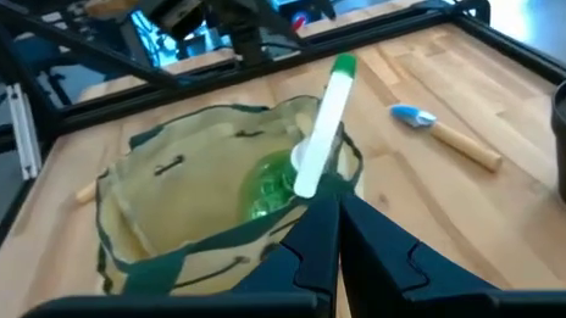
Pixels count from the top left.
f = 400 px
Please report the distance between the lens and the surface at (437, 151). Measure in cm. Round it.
The surface at (437, 151) sits about 45 cm away.

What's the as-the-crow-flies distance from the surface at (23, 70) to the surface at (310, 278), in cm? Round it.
72 cm or so.

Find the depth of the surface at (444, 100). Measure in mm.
I'd estimate 519 mm.

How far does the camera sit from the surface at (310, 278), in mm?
The depth is 63 mm.

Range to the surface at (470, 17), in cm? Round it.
That's 66 cm.

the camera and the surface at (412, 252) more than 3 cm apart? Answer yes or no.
Yes

